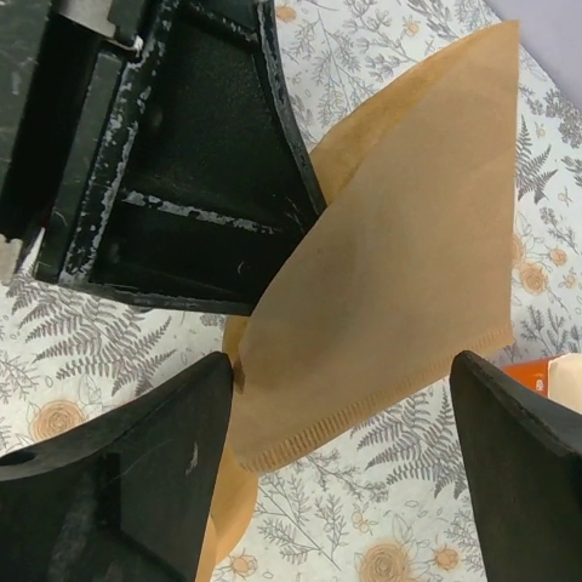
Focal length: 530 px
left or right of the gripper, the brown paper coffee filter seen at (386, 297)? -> Going by the photo, right.
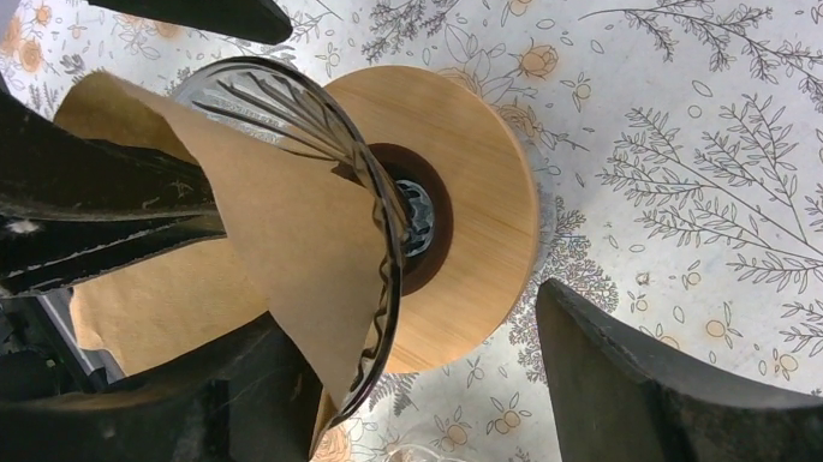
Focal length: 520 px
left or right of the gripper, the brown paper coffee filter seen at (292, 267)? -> Going by the photo, left.
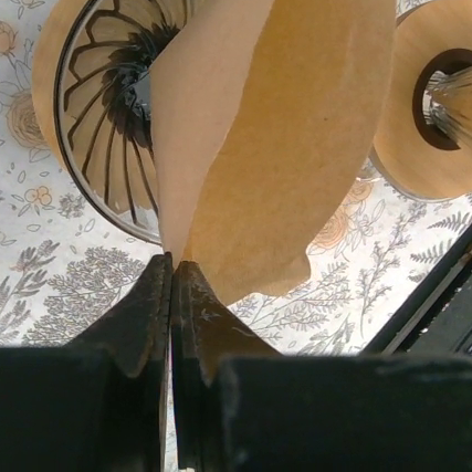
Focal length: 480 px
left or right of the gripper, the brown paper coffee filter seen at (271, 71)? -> Going by the photo, right.
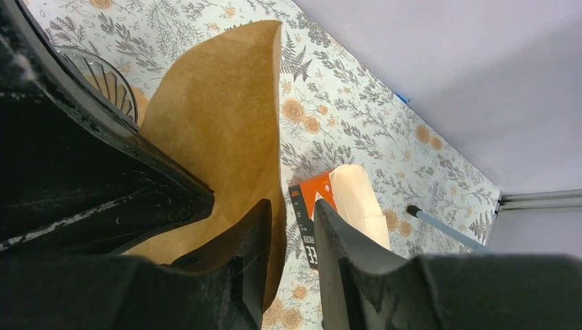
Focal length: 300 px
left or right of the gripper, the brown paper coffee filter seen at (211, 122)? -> Going by the photo, left.
